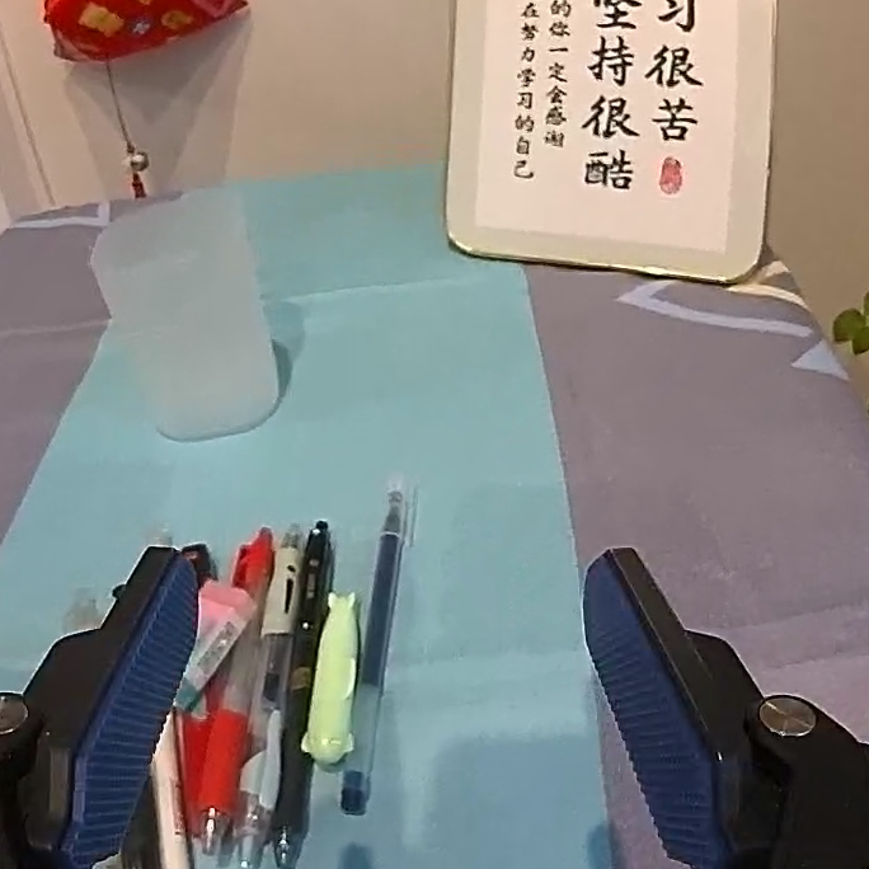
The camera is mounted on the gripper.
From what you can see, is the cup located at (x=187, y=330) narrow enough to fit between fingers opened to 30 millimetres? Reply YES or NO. NO
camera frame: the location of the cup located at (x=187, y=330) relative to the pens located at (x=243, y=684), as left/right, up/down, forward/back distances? 38 millimetres left, then 123 millimetres up, then 86 millimetres forward
